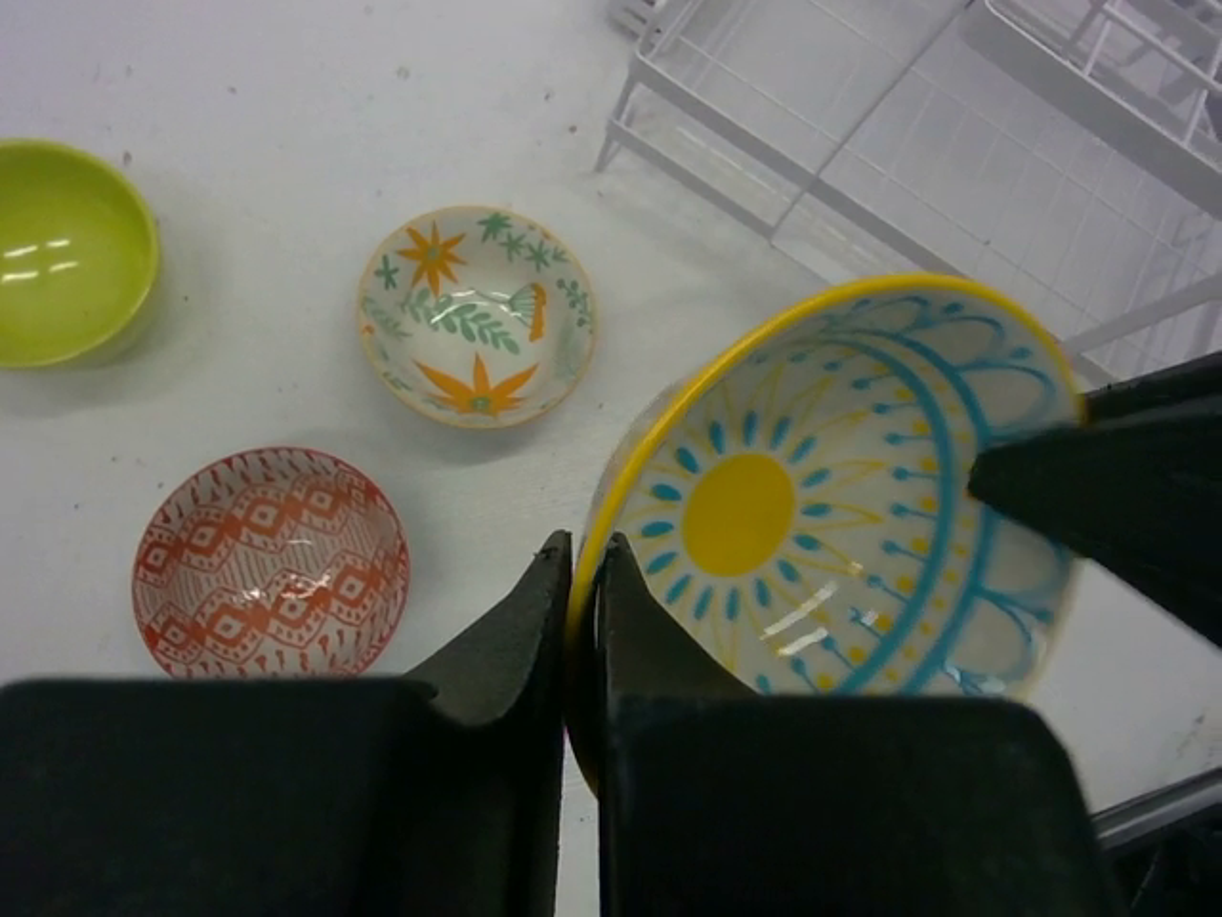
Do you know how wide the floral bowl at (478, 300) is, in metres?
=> About 0.119 metres, judging by the image.
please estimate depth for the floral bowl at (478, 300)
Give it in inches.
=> Approximately 16.8 inches.
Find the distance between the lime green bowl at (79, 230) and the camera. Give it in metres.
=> About 0.372 metres from the camera.
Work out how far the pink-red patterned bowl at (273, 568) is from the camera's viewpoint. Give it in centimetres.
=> 37.6 centimetres, roughly.
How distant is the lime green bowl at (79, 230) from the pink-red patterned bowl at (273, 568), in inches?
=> Best guess: 7.8 inches.
